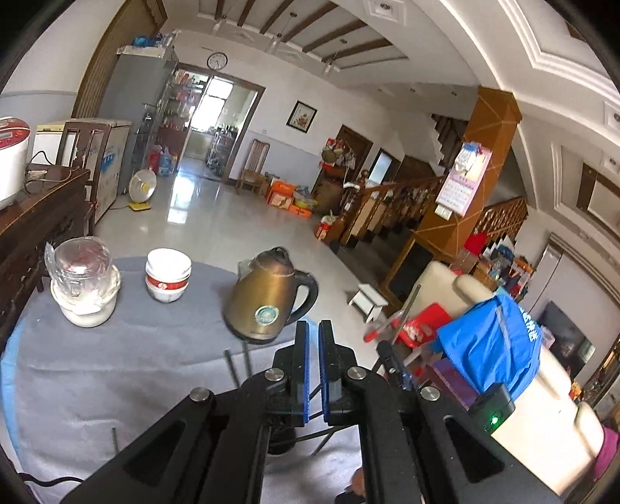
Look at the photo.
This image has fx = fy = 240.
Tell me the distance between the camera and the brass-coloured kettle. In cm, please. A rough figure will do. It may not be in the frame, in which case answer none.
Answer:
roughly 51 cm
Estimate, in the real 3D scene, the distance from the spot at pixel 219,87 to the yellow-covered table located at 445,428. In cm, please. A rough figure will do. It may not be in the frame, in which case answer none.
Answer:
none
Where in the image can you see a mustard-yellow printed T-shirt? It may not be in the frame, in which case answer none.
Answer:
none
